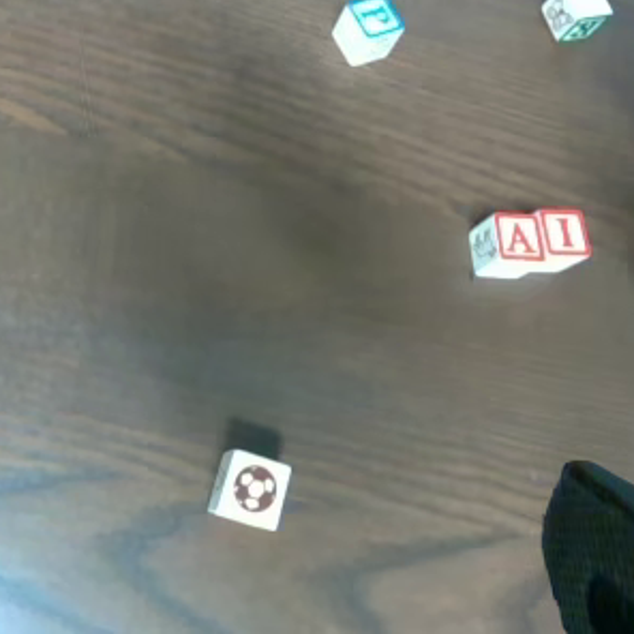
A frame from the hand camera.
Judging by the image, how wide do you think the block at pixel <251, 476> is?
3.3 cm
In terms of distance to the camera, which is greater: the cube at pixel <575, 9> or the block at pixel <251, 476>?
The cube
Estimate, in the real 3D scene, the distance from the cube at pixel <575, 9> to the block at pixel <251, 476>.
38.6 cm
